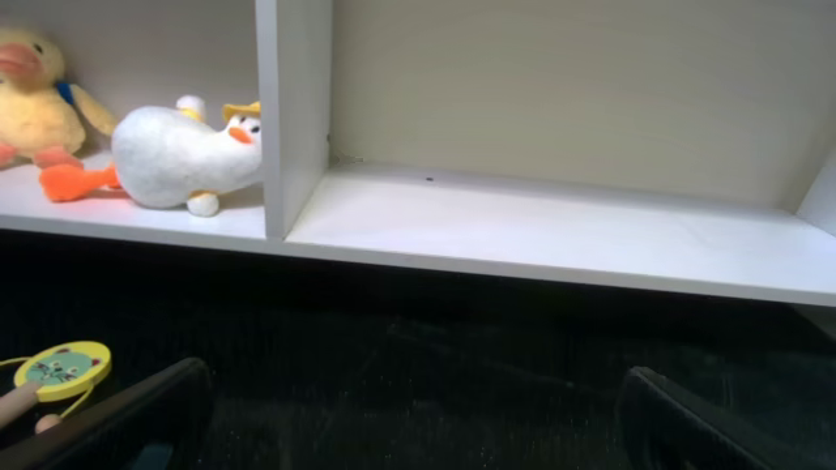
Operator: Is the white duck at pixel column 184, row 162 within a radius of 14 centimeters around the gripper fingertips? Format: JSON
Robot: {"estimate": false}
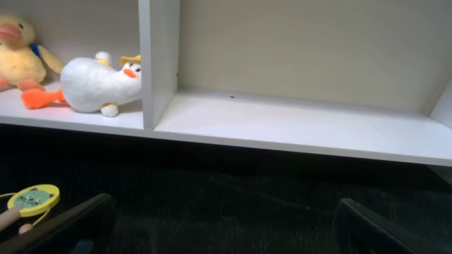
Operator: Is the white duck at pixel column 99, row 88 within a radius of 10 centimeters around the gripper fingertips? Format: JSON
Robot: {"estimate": false}
